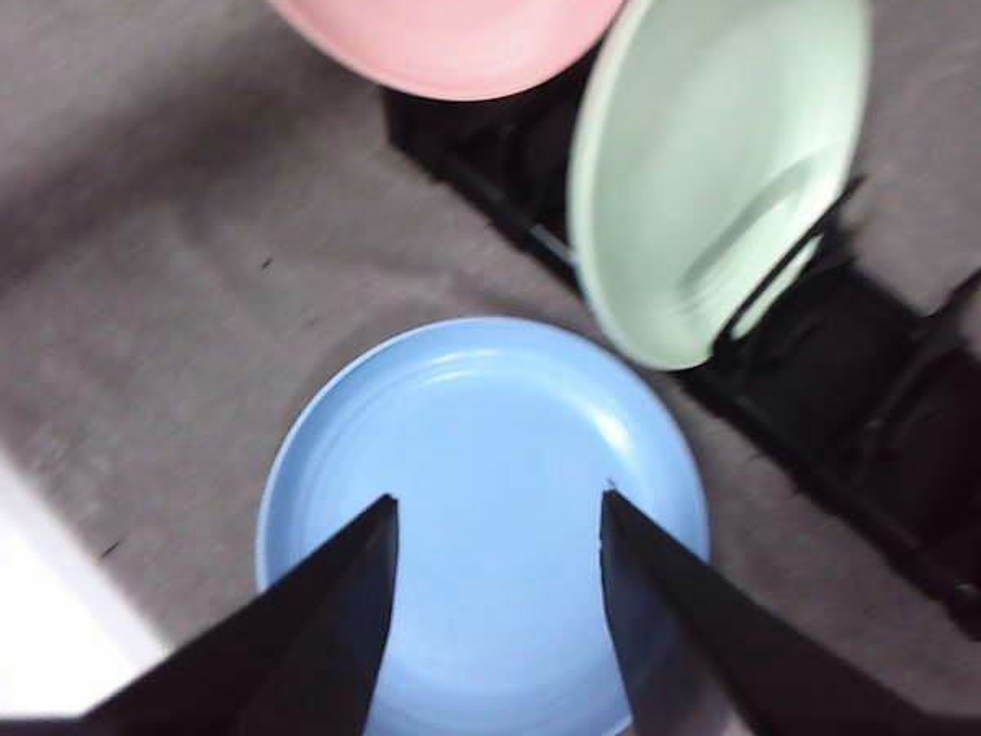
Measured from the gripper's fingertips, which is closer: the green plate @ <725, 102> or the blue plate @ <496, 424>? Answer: the blue plate
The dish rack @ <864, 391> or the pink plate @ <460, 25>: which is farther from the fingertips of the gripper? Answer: the dish rack
